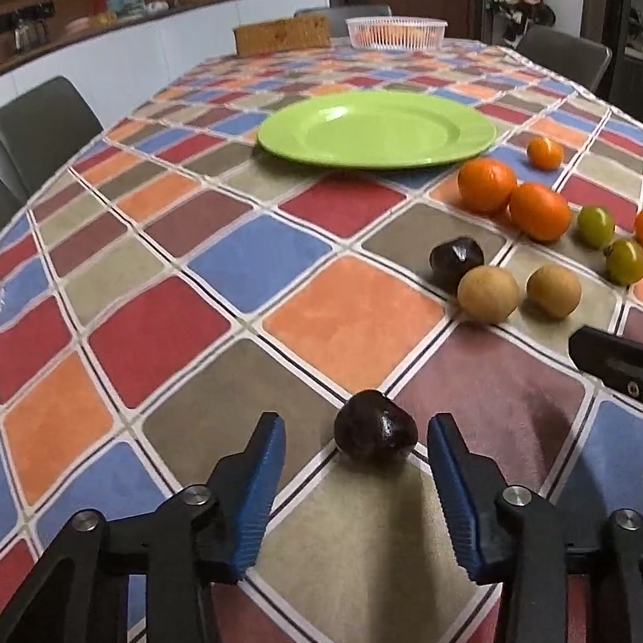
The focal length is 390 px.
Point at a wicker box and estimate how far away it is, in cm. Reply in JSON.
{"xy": [305, 30], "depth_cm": 80.6}
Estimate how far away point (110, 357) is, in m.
0.175
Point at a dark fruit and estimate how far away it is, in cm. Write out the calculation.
Position in the image: (372, 428)
Opposite edges: (342, 407), (404, 455)
Apparent span = sqrt((404 - 342)^2 + (455 - 407)^2) = 78 px
Actual span: about 2.7 cm
Distance from the camera = focal length * actual span / apparent span = 390 * 2.7 / 78 = 13.5 cm
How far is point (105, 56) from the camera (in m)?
1.006
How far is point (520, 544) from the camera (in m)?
0.061
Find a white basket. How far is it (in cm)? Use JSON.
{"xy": [386, 30], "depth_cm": 75.5}
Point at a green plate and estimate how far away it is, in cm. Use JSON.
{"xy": [361, 128], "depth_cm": 35.0}
